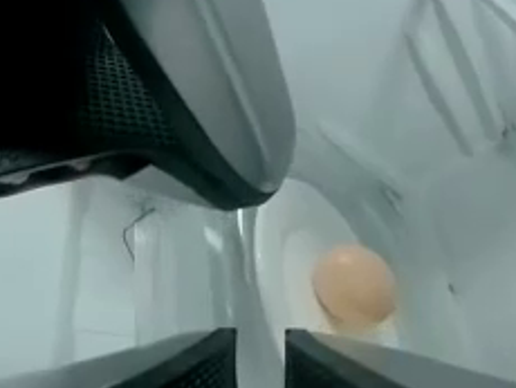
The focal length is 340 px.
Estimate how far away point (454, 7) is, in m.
0.216
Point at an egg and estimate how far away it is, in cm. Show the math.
Location: (353, 279)
Opposite edges: (315, 288), (393, 288)
Size in the image = 393 - 315 = 78 px
Real size ~ 4.1 cm
Distance from the camera = focal length * real size / size in the image = 340 * 4.1 / 78 = 17.9 cm
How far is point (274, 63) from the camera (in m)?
0.099
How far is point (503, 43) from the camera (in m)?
0.250
